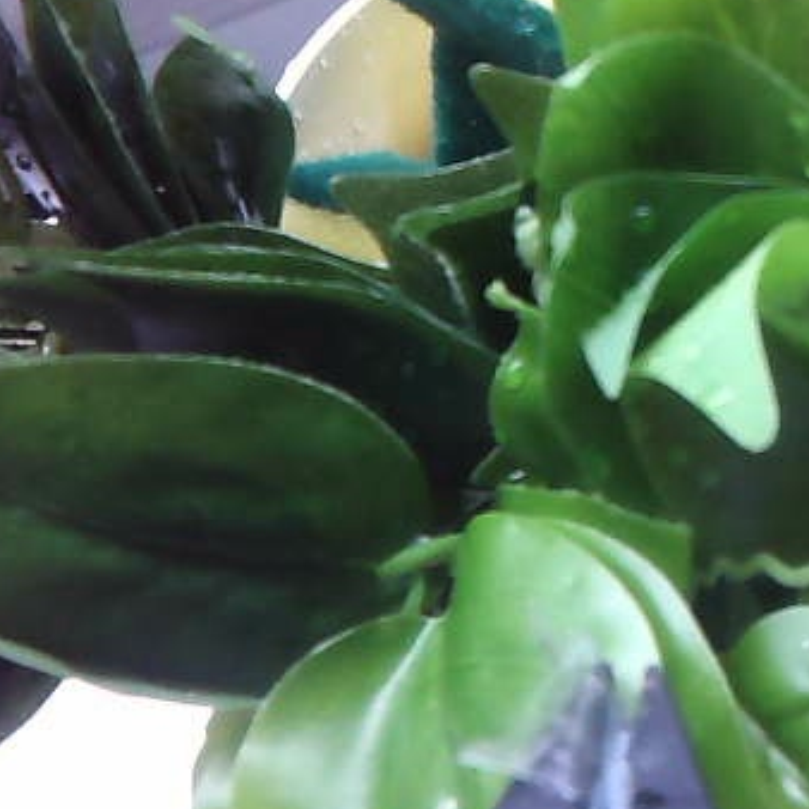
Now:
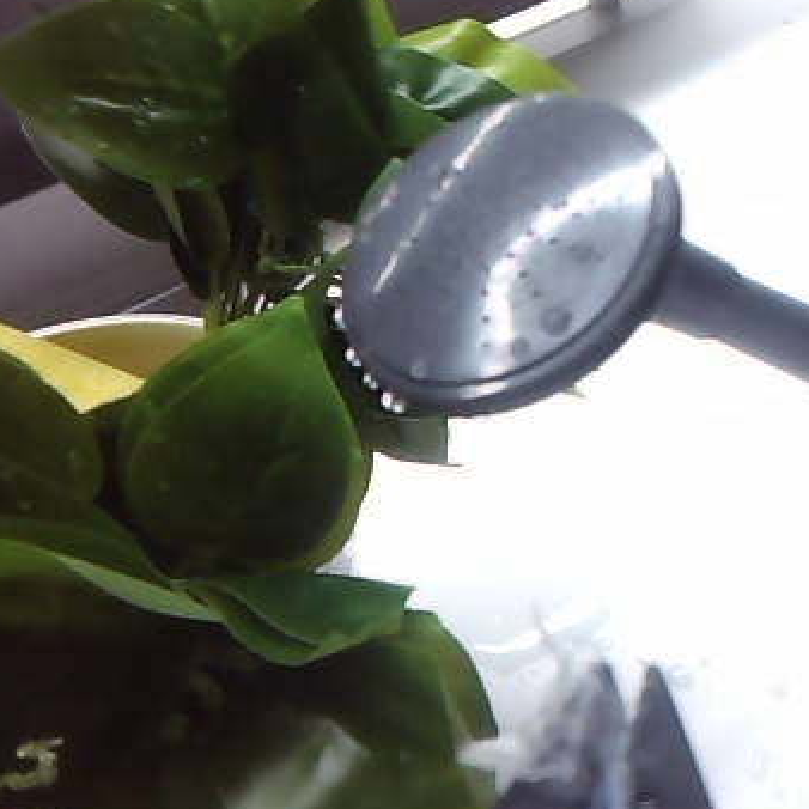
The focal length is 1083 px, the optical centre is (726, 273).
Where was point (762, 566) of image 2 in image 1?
out of view
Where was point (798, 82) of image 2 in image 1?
out of view
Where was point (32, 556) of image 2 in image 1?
out of view
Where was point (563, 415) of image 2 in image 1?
out of view
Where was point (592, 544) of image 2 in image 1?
out of view
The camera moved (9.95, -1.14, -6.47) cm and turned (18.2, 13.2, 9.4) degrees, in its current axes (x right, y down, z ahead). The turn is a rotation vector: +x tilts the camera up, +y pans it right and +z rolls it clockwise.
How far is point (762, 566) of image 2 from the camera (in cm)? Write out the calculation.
Match in image 1: out of view, so can't triangulate
Depth by eye ≈ 44.4 cm
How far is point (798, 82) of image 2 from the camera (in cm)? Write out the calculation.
Match in image 1: out of view, so can't triangulate
Depth by eye ≈ 68.5 cm
